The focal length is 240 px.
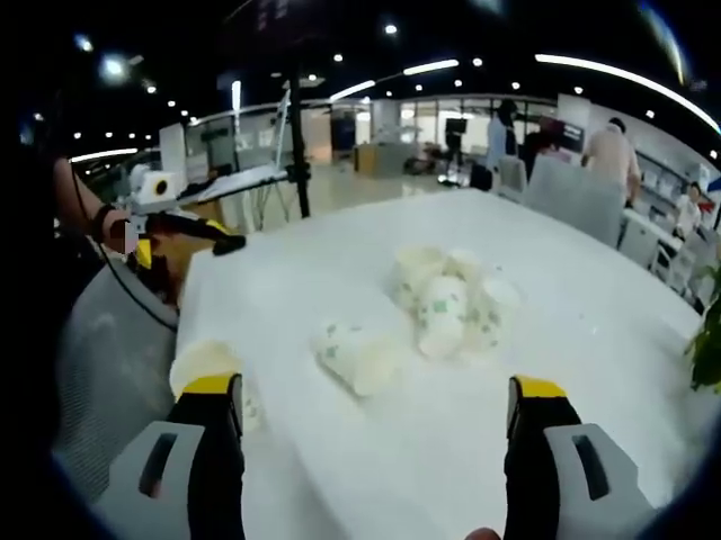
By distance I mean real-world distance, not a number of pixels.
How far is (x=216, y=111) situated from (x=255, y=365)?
6362mm

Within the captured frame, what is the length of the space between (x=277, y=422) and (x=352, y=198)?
3693 millimetres

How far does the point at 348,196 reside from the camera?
3766 millimetres

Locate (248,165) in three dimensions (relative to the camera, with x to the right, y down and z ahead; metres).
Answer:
(-2.906, -2.537, 4.667)

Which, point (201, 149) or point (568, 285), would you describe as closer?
point (568, 285)

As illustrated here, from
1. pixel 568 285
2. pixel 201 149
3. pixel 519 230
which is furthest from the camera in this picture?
pixel 201 149

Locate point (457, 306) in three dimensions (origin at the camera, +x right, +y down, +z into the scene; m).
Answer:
(0.099, 0.038, 0.263)

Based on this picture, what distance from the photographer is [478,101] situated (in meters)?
3.94

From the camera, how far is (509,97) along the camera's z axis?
3.42 metres

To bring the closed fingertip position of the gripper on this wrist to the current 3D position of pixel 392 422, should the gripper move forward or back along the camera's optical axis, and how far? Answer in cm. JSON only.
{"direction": "forward", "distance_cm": 7.6}

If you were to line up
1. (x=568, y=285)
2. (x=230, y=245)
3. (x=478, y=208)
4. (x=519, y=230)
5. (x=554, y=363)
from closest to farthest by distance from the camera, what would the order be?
(x=554, y=363)
(x=568, y=285)
(x=230, y=245)
(x=519, y=230)
(x=478, y=208)

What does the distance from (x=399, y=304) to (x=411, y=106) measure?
6264 millimetres

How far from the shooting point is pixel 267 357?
27.1cm

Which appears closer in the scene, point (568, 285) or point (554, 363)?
point (554, 363)

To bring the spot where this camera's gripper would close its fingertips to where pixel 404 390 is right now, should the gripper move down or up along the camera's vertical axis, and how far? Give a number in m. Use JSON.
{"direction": "down", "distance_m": 0.071}

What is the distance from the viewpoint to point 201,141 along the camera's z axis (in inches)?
156.68

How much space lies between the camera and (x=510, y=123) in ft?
6.57

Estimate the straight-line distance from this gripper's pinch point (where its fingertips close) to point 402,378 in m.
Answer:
0.14

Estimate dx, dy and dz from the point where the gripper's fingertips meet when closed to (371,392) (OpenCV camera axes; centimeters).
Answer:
(-1.2, 6.5, 9.5)

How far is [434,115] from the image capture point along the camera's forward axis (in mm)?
4688

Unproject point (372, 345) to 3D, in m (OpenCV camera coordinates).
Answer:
(0.000, 0.066, 0.212)

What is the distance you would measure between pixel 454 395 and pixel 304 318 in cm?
22.6

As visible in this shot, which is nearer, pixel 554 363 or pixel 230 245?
pixel 554 363

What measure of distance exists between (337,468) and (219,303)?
1.109 feet

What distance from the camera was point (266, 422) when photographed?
0.643 feet

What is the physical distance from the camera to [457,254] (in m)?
0.32

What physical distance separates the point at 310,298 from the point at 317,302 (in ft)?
0.05
